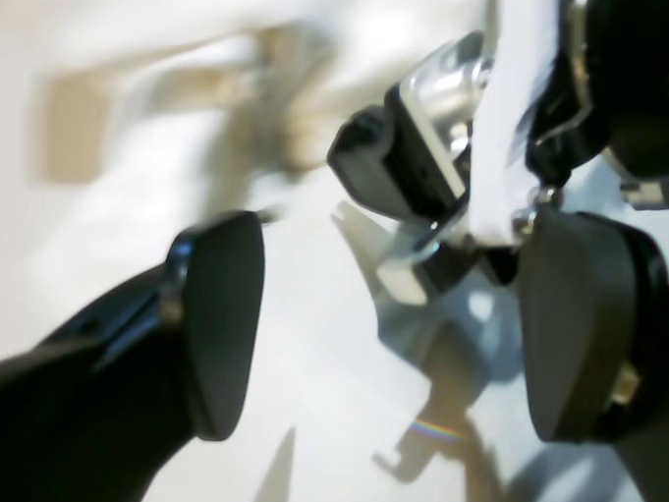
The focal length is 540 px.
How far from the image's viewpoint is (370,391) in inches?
7.59

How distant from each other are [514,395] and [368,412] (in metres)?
0.054

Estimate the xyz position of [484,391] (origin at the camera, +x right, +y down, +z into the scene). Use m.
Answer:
(0.055, 0.052, 0.188)

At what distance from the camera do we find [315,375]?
7.73 inches

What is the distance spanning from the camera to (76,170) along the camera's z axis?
0.233 m

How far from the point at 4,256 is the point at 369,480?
0.525 ft

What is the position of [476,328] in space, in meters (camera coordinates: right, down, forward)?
(0.054, 0.030, 0.197)

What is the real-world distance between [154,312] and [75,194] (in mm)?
166

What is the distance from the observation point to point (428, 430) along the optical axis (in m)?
0.186

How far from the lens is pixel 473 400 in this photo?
188 millimetres

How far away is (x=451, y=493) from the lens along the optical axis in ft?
0.581

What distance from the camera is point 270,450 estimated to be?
18.7cm

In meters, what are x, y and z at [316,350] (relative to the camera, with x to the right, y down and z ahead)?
(-0.006, 0.037, 0.200)

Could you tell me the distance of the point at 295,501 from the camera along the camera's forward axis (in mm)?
180

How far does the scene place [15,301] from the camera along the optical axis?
0.697 ft
